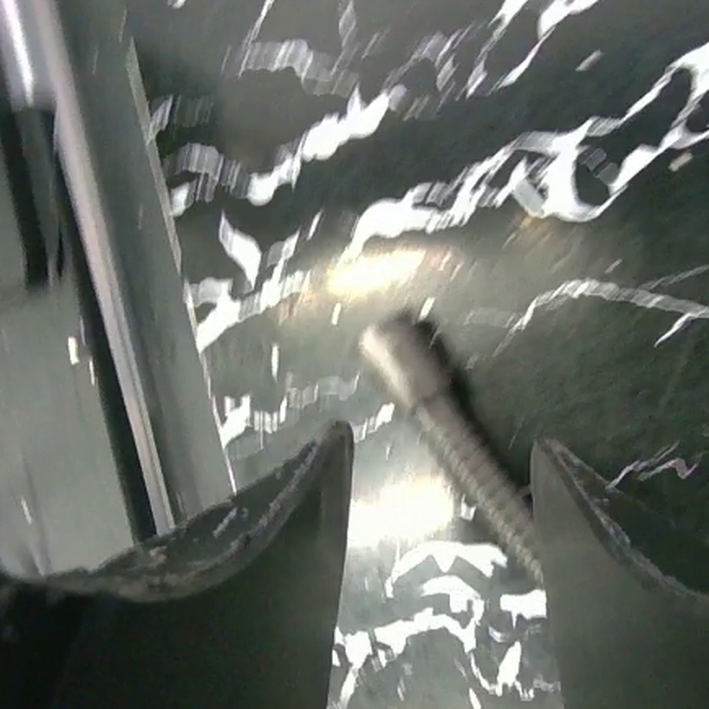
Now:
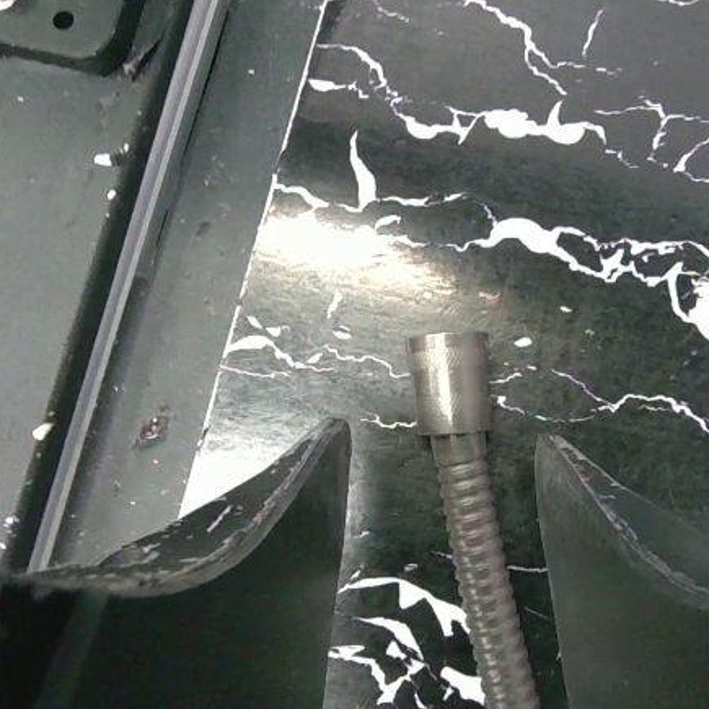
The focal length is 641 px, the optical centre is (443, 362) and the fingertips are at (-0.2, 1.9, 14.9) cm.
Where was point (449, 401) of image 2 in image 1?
[401, 380]
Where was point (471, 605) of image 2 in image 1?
[505, 534]
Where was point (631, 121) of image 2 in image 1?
[410, 81]
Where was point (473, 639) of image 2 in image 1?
[518, 561]
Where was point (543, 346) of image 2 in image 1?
[445, 298]
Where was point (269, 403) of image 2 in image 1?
[269, 462]
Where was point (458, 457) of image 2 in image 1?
[432, 420]
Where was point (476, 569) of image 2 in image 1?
[493, 504]
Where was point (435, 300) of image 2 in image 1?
[346, 311]
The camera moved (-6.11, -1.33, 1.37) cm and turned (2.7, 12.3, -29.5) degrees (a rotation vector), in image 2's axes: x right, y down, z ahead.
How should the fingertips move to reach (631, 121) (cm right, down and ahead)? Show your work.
In image 1: (410, 81)
Lens distortion: small
With the camera's turn undone = (410, 81) rotated by (-2.7, -12.3, 29.5) degrees = (413, 98)
Parallax in x = 413 − 631 = -218 px
Pixels from centre = 413 − 443 = -30 px
Depth = (focal length × move right − pixels from centre × move ahead) ÷ parallax = (641 × (-6.11) − (-30) × 1.37) ÷ (-218) = (-3916.51 − (-41.1)) ÷ (-218) = -3875.41 ÷ (-218) = 17.8 cm
Right of the camera = (x − centre x) × depth ÷ focal length = (631 − 443) × 17.8 ÷ 641 = 5.2 cm
Down from the camera = (y − centre y) × depth ÷ focal length = (121 − 362) × 17.8 ÷ 641 = -6.7 cm
Offset = (right, down, depth) − fingertips = (5.2, -6.7, 17.8) − (-0.2, 1.9, 14.9) = (5.4, -8.6, 2.9) cm
Between the fingers? no
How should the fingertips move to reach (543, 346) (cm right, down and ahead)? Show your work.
In image 1: (445, 298)
Lens distortion: small
With the camera's turn undone = (445, 298) rotated by (-2.7, -12.3, 29.5) degrees = (336, 301)
Parallax in x = 336 − 543 = -207 px
Pixels from centre = 336 − 443 = -107 px
Depth = (focal length × move right − pixels from centre × move ahead) ÷ parallax = (641 × (-6.11) − (-107) × 1.37) ÷ (-207) = (-3916.51 − (-146.59)) ÷ (-207) = -3769.92 ÷ (-207) = 18.2 cm
Right of the camera = (x − centre x) × depth ÷ focal length = (543 − 443) × 18.2 ÷ 641 = 2.8 cm
Down from the camera = (y − centre y) × depth ÷ focal length = (346 − 362) × 18.2 ÷ 641 = -0.5 cm
Offset = (right, down, depth) − fingertips = (2.8, -0.5, 18.2) − (-0.2, 1.9, 14.9) = (3.0, -2.4, 3.3) cm
Between the fingers? no
